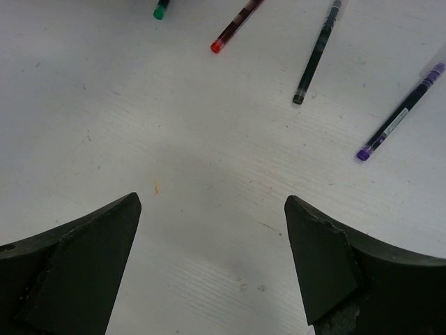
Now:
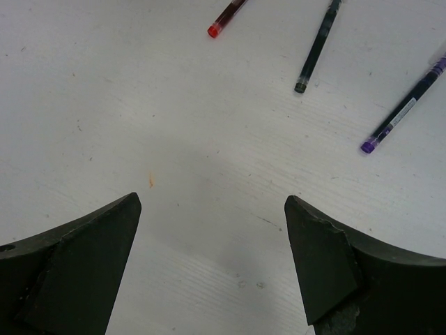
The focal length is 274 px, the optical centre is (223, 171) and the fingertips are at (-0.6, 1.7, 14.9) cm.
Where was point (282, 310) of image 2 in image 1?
[282, 313]
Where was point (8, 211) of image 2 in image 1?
[19, 216]
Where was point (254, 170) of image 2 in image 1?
[255, 177]
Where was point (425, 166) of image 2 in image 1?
[419, 173]
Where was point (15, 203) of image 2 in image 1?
[26, 209]
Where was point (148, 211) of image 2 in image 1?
[153, 217]
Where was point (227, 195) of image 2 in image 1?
[229, 201]
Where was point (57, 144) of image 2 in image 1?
[68, 153]
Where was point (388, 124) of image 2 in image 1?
[382, 133]
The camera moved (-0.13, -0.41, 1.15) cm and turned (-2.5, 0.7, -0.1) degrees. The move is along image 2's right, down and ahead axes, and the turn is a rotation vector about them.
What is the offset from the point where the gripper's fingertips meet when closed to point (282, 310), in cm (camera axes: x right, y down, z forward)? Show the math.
In image 1: (282, 313)
Lens distortion: small
Without the rotation = (282, 313) rotated by (2.5, -0.7, 0.1) degrees = (277, 298)
Disparity in y = 298 - 310 = -12 px
Pixels from centre = 298 - 171 = 127 px
Depth = (focal length * move down - pixels from centre * move ahead) / disparity = (274 * (-0.41) - 127 * 1.15) / (-12) = (-112.34 - 146.05) / (-12) = -258.39 / (-12) = 21.5 cm
Right of the camera = (x - centre x) * depth / focal length = (282 - 223) * 21.5 / 274 = 4.6 cm
Down from the camera = (y - centre y) * depth / focal length = (310 - 171) * 21.5 / 274 = 10.9 cm
From the fingertips = (right, down, depth) - fingertips = (4.6, 10.9, 21.5) - (-0.6, 1.7, 14.9) = (5.2, 9.2, 6.6) cm
Between the fingers? no
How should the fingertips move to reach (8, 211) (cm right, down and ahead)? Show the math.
In image 1: (19, 216)
Lens distortion: small
Without the rotation = (19, 216) rotated by (2.5, -0.7, 0.1) degrees = (15, 204)
Disparity in x = 15 - 8 = 7 px, too small to triangulate
Depth by eye ≈ 25.8 cm
Right of the camera ≈ -20.5 cm
Down from the camera ≈ 3.8 cm
From the fingertips = (right, down, depth) - fingertips = (-20.5, 3.8, 25.8) - (-0.6, 1.7, 14.9) = (-19.9, 2.1, 10.9) cm
Between the fingers? no
